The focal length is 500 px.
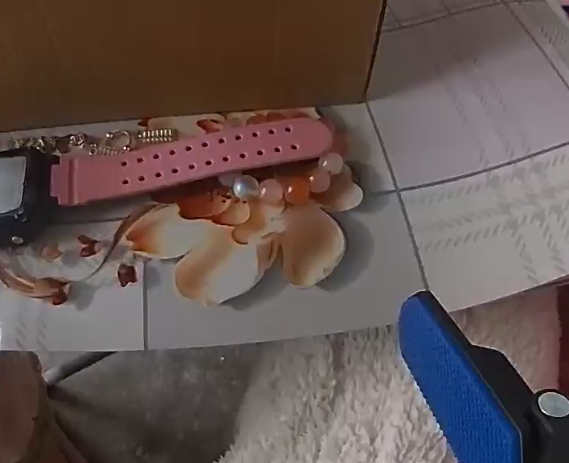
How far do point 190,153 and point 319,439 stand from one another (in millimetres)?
112

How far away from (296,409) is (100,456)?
44.4cm

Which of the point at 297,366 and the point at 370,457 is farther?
the point at 297,366

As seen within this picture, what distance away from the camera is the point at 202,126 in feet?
0.577

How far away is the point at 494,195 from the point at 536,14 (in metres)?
0.119

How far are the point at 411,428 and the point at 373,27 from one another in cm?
13.6

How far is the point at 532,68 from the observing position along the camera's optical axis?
19.3 centimetres

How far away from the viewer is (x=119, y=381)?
56.5cm

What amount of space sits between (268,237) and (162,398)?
0.470 metres

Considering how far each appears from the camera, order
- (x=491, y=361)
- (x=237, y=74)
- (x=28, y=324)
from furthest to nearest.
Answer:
(x=237, y=74) → (x=28, y=324) → (x=491, y=361)

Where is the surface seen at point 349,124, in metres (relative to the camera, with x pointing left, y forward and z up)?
(-0.025, 0.180, 0.039)

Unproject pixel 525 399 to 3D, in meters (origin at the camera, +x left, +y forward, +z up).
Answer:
(-0.044, 0.079, -0.031)

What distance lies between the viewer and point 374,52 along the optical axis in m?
0.166

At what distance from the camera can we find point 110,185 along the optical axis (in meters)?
0.155

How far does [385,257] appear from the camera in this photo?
0.155 m

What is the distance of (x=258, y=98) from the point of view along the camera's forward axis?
0.177m

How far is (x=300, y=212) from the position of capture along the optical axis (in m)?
0.161

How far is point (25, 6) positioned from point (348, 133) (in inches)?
4.73

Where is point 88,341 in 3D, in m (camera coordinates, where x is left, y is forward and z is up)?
(0.057, 0.138, -0.034)

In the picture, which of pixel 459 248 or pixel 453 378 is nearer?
pixel 453 378

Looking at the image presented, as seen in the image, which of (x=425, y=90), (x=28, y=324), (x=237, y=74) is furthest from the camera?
(x=425, y=90)

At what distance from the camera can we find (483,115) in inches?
7.14

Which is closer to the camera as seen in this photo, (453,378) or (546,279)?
(453,378)
